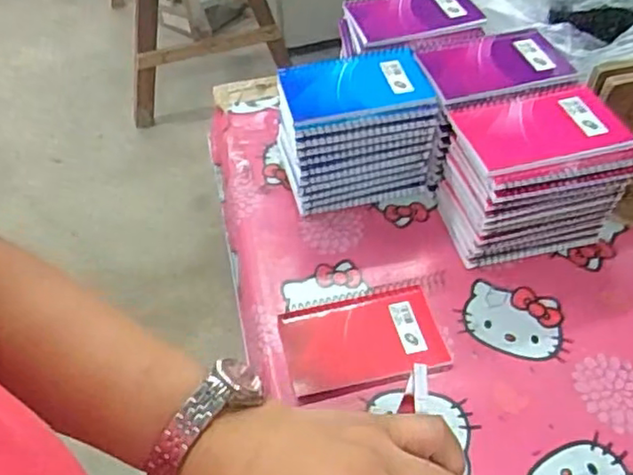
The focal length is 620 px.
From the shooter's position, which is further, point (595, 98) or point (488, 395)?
point (595, 98)

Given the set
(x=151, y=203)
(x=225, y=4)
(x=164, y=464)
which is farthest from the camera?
(x=225, y=4)

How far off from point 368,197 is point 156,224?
1.092m

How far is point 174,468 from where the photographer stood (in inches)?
10.98

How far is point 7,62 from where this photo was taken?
6.824ft

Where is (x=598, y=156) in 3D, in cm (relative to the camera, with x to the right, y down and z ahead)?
(23.1, -6.7, 51.4)

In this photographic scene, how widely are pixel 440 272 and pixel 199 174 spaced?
3.864 feet

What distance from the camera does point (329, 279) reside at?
22.87 inches

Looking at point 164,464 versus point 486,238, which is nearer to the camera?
point 164,464

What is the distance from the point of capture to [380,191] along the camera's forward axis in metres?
0.629

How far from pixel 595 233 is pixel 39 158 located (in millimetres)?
1569

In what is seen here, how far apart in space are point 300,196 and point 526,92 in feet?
0.751

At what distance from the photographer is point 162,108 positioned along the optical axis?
6.345 feet

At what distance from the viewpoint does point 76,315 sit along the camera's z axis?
32.8 centimetres

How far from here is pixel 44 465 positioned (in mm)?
223

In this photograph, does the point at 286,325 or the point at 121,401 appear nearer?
the point at 121,401

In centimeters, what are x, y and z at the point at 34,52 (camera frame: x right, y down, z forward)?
(-96.8, -63.5, 210.9)

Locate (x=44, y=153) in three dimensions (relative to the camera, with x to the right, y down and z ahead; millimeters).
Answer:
(-780, -241, 1769)

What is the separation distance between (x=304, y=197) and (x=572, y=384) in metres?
0.288

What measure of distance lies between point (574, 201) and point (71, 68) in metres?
1.910

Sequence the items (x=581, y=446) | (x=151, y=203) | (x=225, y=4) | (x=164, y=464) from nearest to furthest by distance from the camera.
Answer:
(x=164, y=464)
(x=581, y=446)
(x=151, y=203)
(x=225, y=4)

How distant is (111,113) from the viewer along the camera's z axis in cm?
189.3

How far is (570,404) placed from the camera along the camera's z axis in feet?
1.612
